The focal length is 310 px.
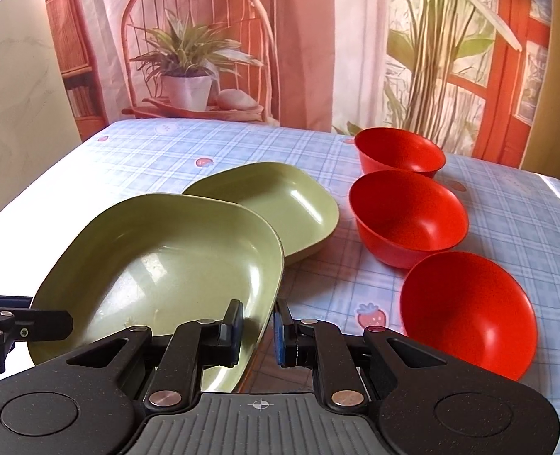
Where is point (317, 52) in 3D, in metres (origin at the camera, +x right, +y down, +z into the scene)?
(0.076, -0.330, 0.516)

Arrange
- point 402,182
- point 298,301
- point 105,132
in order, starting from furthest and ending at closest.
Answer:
point 105,132
point 402,182
point 298,301

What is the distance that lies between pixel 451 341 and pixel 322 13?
1.759ft

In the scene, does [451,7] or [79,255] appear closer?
[79,255]

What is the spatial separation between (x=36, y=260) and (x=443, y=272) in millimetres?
438

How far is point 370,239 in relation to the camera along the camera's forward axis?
261 mm

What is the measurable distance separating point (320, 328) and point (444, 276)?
0.182 m

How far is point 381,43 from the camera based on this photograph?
460 mm

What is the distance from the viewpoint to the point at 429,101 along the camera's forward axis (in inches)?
19.43

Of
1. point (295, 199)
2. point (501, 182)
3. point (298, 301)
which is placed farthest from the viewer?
point (501, 182)

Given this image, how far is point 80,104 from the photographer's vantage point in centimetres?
80.4

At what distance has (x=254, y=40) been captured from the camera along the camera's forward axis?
20.95 inches

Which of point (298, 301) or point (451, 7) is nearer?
point (298, 301)

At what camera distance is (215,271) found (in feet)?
0.611

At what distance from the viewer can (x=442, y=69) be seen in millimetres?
441

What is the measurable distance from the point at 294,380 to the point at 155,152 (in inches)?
16.18

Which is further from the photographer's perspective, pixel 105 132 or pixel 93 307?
pixel 105 132

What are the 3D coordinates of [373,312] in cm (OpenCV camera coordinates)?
(8.0, 7.1, 24.9)

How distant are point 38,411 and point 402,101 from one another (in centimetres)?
61.3

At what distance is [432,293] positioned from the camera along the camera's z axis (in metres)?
0.228

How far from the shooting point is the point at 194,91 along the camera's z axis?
648 mm

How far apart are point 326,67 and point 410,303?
1.579ft

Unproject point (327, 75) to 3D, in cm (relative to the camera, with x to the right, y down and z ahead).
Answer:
(9.5, -29.2, 54.2)
